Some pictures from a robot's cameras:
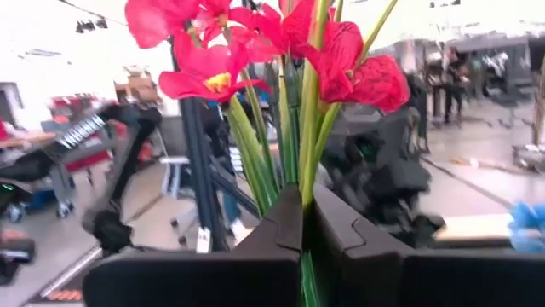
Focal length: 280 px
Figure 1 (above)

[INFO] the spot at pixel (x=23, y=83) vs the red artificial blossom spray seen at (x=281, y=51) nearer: The red artificial blossom spray seen at (x=281, y=51)
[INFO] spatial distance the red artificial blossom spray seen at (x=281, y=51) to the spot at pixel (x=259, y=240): 7.2 cm
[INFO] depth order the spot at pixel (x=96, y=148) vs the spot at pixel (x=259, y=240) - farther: The spot at pixel (x=96, y=148)
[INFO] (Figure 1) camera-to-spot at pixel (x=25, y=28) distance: 333.9 cm
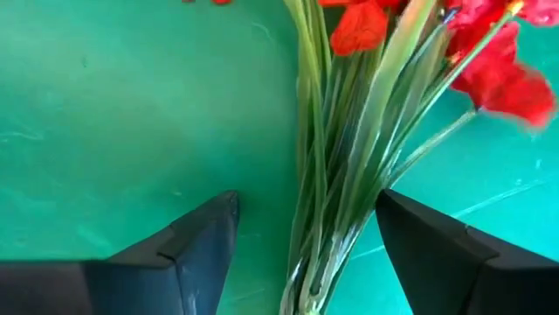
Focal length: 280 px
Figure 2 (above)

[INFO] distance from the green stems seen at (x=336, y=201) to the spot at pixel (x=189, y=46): 7.9 cm
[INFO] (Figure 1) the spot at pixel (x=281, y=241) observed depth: 6.2 cm
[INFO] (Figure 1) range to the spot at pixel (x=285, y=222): 7.1 cm
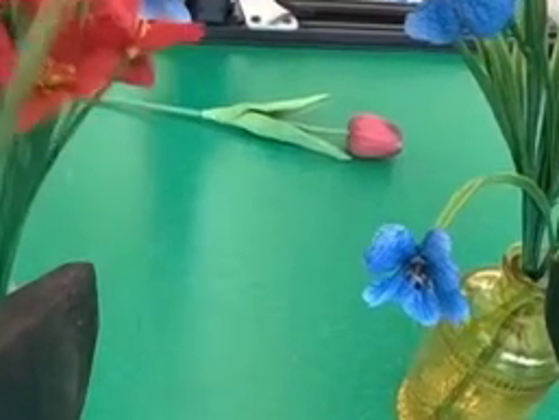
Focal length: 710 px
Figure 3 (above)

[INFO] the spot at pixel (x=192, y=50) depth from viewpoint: 65.1 cm
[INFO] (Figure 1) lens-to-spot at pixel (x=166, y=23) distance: 10.6 cm
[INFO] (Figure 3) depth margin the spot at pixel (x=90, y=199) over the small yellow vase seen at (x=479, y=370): 16.1 cm
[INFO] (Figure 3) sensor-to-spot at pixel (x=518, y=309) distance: 31.3 cm
